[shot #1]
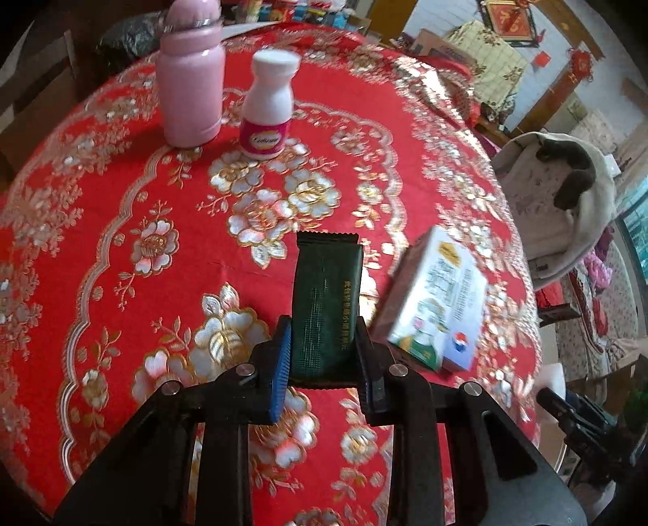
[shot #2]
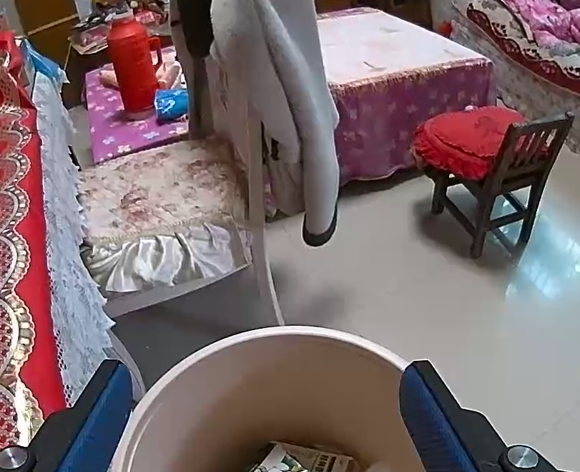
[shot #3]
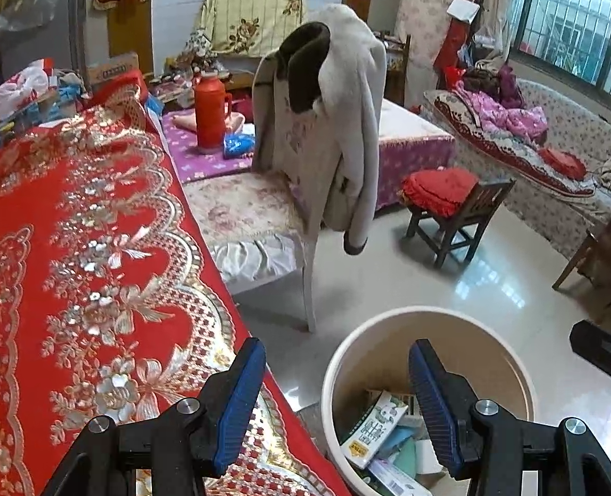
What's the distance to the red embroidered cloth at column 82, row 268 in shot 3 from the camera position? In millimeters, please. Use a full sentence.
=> Measured from the camera, the red embroidered cloth at column 82, row 268 in shot 3 is 340 millimeters away.
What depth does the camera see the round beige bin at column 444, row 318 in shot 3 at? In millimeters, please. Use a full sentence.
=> The depth of the round beige bin at column 444, row 318 in shot 3 is 376 millimeters.
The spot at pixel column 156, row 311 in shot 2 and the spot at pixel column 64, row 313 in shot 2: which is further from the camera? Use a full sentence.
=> Measured from the camera, the farther of the spot at pixel column 156, row 311 in shot 2 and the spot at pixel column 64, row 313 in shot 2 is the spot at pixel column 156, row 311 in shot 2.
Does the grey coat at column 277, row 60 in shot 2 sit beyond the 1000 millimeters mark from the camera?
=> No.
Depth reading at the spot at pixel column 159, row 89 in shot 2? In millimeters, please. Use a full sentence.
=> Along the camera's viewing axis, the spot at pixel column 159, row 89 in shot 2 is 1269 millimeters out.
